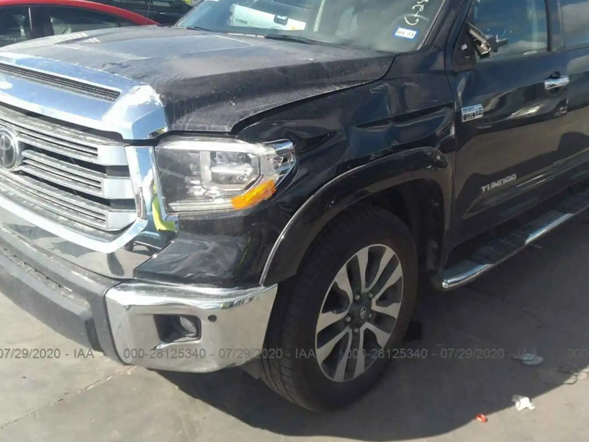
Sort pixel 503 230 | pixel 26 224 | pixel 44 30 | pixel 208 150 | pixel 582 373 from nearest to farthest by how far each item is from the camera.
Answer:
pixel 208 150
pixel 26 224
pixel 582 373
pixel 503 230
pixel 44 30

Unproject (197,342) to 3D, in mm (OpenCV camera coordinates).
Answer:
(-334, 420, 2255)

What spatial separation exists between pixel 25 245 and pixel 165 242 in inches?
28.7

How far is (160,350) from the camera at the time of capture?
2.29 meters

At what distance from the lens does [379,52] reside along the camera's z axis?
113 inches

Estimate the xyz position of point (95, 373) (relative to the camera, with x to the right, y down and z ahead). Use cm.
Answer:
(-95, 73, 317)

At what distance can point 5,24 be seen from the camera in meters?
5.36

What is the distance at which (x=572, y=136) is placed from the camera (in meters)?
3.99

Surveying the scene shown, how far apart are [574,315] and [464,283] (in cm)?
113

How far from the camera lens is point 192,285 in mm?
2202

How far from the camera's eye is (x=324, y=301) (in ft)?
8.26

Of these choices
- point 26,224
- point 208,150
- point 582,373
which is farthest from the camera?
point 582,373

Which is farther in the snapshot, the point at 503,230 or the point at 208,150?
the point at 503,230

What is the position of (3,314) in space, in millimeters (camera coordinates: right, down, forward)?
(-1595, 511, 3634)

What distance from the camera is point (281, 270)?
2242 millimetres

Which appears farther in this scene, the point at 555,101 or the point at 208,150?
the point at 555,101

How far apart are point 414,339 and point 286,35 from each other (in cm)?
175

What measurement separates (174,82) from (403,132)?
0.96 meters

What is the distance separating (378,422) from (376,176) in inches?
44.3

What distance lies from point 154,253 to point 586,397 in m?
2.19

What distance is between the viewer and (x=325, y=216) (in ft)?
7.62

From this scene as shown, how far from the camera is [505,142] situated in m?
3.27
